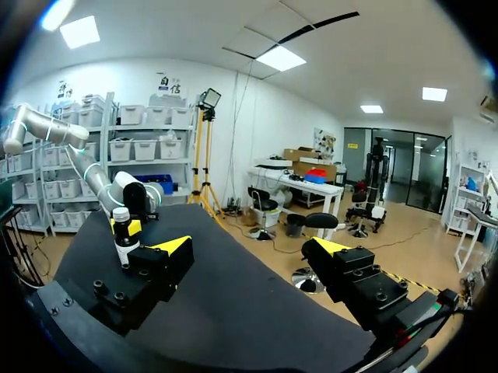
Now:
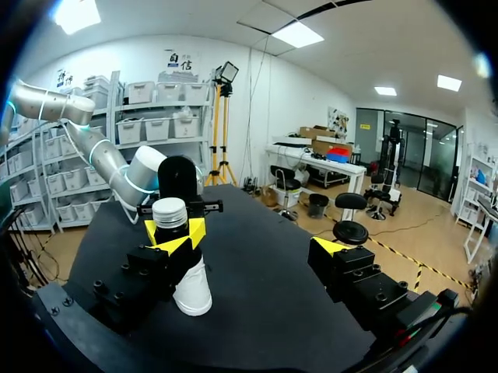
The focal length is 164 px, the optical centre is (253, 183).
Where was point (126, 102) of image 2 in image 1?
[118, 123]
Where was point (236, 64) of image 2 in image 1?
[220, 89]
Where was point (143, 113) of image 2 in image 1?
[134, 133]
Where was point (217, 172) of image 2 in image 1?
[198, 192]
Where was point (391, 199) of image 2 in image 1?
[374, 216]
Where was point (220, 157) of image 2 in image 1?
[202, 178]
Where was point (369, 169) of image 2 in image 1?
[357, 188]
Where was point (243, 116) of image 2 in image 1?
[227, 139]
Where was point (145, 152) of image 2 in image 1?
[121, 176]
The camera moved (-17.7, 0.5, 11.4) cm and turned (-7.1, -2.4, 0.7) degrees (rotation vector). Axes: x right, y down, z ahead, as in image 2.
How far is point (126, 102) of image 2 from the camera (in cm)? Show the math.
Same point in image 1: (118, 123)
Lens distortion: too large to triangulate
Depth by eye ~ 128.6 cm
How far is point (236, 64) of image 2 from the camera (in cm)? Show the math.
Same point in image 1: (220, 89)
Lens distortion: too large to triangulate
Depth by eye ~ 208.3 cm
